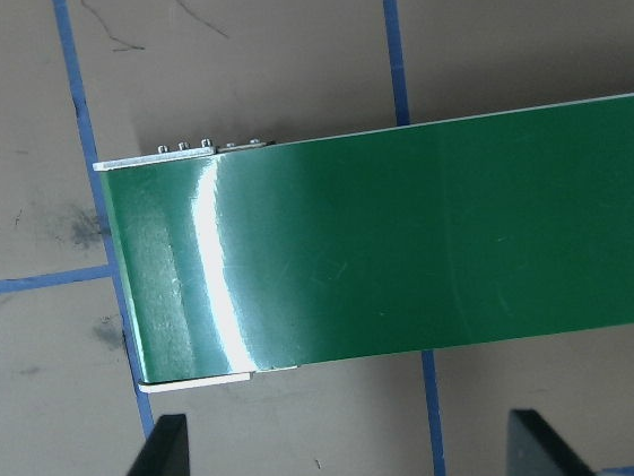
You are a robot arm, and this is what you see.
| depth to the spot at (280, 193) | 34.0 cm |
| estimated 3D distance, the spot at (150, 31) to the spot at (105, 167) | 12.1 cm |
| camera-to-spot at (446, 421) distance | 44.5 cm |
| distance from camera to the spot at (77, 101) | 39.5 cm |
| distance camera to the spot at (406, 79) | 39.4 cm |
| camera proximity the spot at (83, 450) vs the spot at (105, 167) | The spot at (105, 167) |
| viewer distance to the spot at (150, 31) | 38.6 cm |
